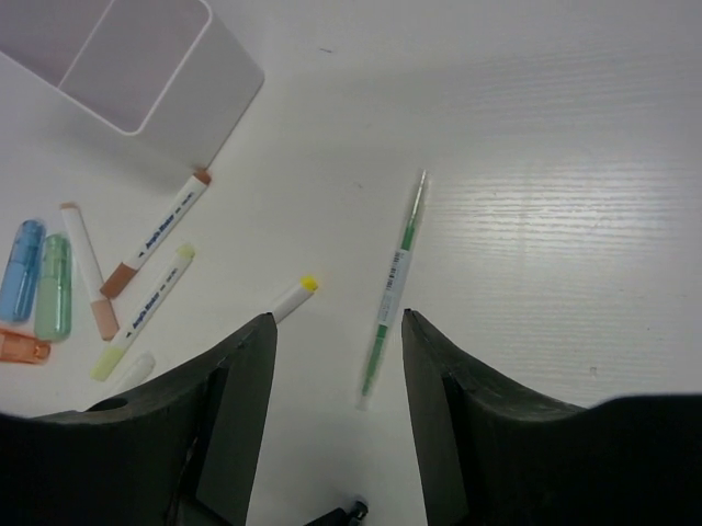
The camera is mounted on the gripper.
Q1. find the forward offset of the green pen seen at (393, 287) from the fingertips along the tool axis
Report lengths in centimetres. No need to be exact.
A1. 8 cm.

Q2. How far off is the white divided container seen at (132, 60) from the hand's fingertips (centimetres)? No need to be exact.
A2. 24 cm.

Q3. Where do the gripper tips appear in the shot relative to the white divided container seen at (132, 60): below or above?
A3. Below.

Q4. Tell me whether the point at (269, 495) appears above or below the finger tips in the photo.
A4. Below.

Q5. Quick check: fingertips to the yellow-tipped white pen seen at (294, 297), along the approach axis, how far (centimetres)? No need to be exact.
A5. 9 cm.

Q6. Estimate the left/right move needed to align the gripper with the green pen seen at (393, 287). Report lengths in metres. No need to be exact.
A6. Right: 0.03 m.

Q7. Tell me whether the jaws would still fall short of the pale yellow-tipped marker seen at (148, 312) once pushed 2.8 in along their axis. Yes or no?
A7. Yes.

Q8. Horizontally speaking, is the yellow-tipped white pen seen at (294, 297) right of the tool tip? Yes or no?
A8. No.

